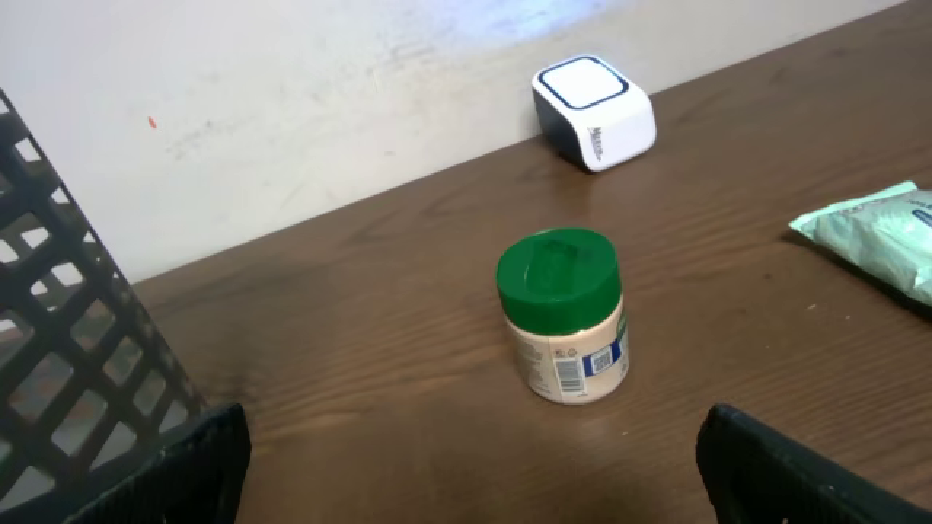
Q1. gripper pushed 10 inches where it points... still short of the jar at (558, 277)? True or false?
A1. False

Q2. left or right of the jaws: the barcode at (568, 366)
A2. Measured against the claw, the barcode at (568, 366) lies right.

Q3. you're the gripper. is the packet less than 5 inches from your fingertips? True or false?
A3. False

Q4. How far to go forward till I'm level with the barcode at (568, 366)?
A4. Along where the gripper points, the separation between its tips and the barcode at (568, 366) is 5.3 inches.

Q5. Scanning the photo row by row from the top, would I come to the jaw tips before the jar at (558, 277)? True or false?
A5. False.

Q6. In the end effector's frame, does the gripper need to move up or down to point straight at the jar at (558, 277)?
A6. To aim directly at the jar at (558, 277), the end effector must shift, in its own frame, down.

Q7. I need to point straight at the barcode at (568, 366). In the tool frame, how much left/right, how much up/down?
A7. In gripper coordinates, pointing the fingers straight at the barcode at (568, 366) calls for a shift of 2.1 inches right and 3.6 inches down.

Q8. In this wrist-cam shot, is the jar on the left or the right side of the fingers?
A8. The jar is positioned to the gripper's right.

